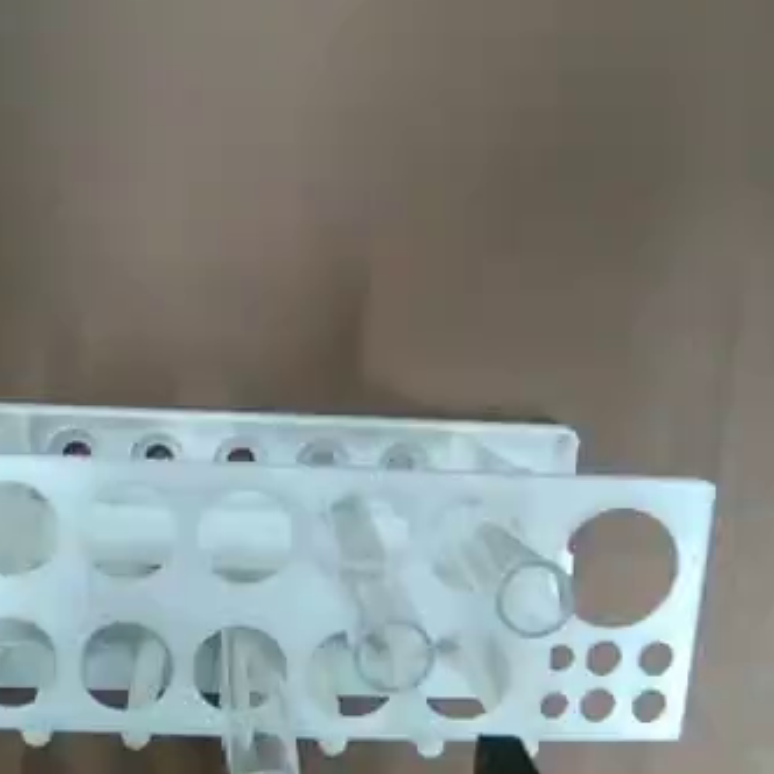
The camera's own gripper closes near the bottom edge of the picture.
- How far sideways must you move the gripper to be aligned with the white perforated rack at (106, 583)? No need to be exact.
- 30 mm left.
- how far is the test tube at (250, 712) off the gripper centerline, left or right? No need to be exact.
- Maybe 4 mm right.
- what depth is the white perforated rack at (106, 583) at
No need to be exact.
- The depth is 214 mm.
